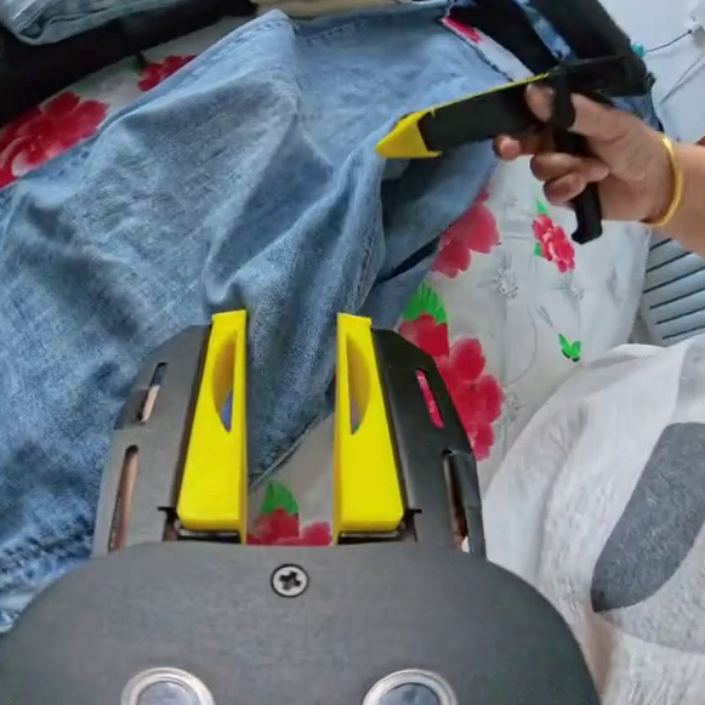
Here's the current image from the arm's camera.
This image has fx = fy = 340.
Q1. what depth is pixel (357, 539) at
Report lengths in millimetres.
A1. It's 69 mm away.

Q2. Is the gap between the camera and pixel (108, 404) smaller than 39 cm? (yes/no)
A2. Yes.

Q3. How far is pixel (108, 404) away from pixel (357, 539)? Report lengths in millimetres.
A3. Estimated: 161 mm.

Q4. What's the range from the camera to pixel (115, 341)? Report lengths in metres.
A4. Approximately 0.165 m.

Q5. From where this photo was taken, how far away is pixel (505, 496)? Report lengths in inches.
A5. About 10.2 in.

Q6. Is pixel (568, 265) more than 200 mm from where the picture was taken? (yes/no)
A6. Yes.

